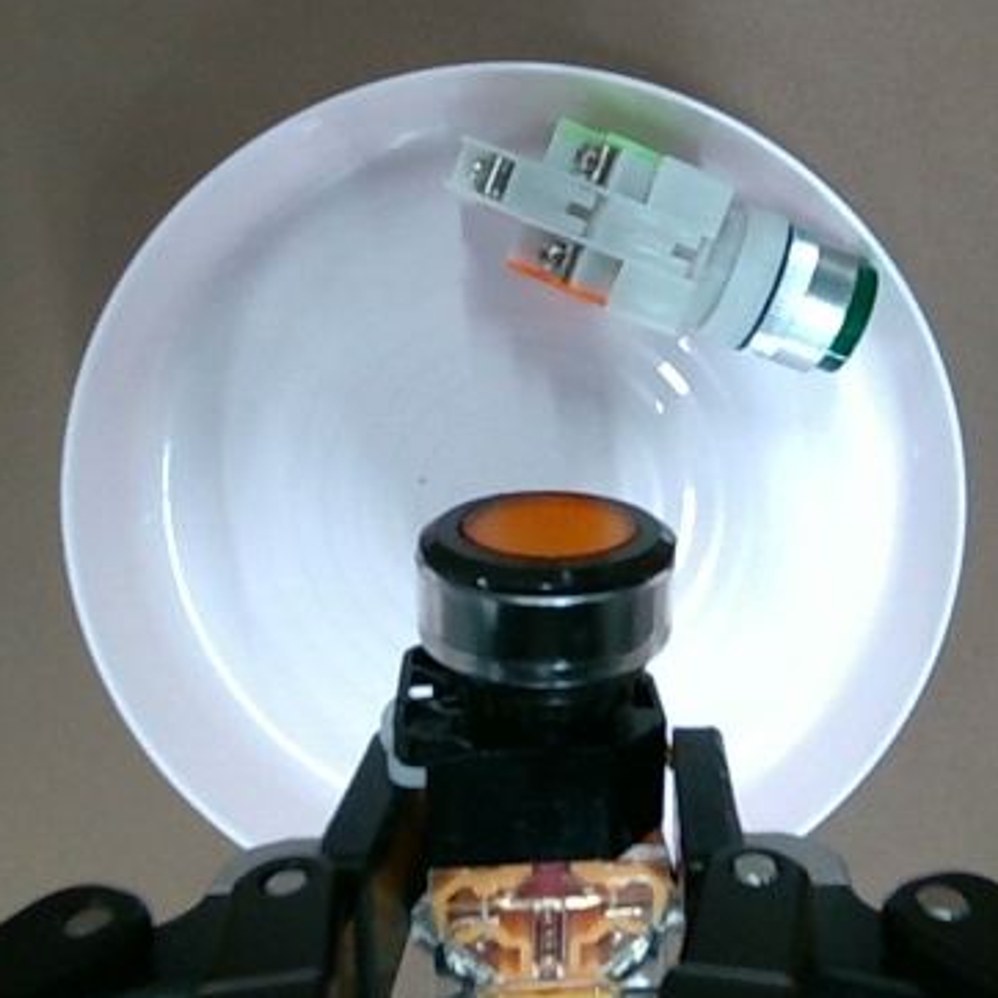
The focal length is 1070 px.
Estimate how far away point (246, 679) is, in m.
0.238
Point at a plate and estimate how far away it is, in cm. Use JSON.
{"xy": [323, 365], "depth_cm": 22.7}
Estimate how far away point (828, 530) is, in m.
0.236
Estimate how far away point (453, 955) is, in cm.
14.1
